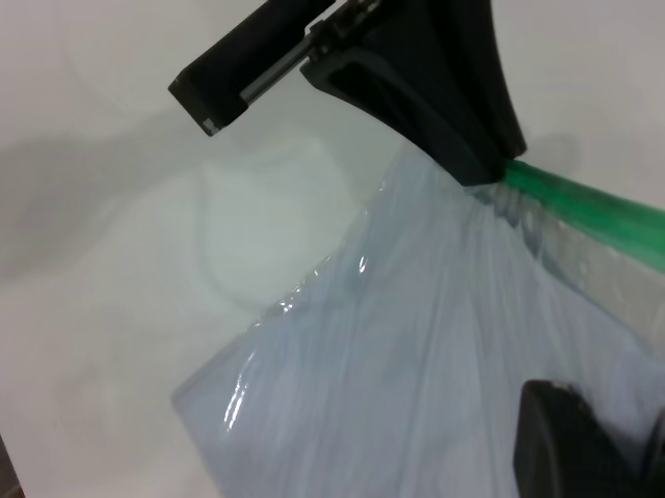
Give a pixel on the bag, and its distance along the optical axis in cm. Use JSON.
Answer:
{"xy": [395, 363], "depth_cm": 36.3}

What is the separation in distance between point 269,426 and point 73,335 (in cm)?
15.9

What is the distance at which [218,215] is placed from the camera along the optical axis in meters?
0.44

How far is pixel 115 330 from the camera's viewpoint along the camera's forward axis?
0.43 metres

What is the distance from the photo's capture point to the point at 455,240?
1.213ft

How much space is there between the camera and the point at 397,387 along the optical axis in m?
0.36

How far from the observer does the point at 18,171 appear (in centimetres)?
50.3

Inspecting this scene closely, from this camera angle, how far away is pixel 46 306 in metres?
0.45

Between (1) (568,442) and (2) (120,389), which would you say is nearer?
(1) (568,442)

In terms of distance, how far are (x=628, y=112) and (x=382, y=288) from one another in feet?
0.59

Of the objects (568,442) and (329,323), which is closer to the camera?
(568,442)

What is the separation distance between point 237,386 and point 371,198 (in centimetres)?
14.6

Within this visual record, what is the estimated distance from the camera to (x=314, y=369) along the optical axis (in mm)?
380

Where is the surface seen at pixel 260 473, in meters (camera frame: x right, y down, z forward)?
(-0.039, 0.128, 0.370)

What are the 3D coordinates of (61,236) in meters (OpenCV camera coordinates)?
(-0.195, -0.014, 0.470)

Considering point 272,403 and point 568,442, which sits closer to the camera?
point 568,442

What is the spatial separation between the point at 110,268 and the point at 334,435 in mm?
202

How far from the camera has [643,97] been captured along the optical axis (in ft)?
1.25

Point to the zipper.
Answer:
(592, 208)
